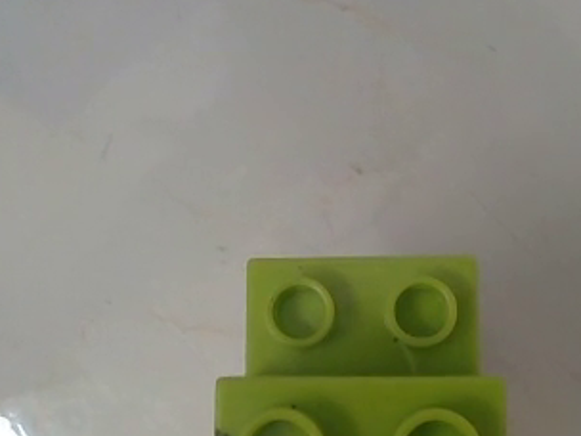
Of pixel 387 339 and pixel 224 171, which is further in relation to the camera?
pixel 224 171

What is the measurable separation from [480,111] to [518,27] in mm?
23

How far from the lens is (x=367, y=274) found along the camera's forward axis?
3.59 inches

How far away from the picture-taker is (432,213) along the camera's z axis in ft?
0.586

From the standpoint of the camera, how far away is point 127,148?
0.644ft

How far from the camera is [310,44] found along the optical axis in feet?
0.633

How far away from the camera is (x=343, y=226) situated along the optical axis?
18.2 centimetres

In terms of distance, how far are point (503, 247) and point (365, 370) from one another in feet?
0.310

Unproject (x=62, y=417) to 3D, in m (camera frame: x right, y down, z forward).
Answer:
(-0.056, 0.049, 0.185)

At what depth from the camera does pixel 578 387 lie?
0.165 meters

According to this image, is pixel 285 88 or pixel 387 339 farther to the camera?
pixel 285 88

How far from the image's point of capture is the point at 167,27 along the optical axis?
201 mm

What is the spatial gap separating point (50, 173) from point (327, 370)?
0.426 feet

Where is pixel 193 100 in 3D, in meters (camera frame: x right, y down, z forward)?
(-0.024, -0.029, 0.196)

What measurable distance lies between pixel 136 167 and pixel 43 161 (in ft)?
0.083

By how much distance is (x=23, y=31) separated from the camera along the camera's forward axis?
8.19 inches

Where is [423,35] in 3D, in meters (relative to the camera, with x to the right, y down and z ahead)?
(0.033, -0.045, 0.188)

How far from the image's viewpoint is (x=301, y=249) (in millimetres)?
183

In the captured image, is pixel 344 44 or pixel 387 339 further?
pixel 344 44

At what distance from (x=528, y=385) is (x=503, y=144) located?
0.188 feet
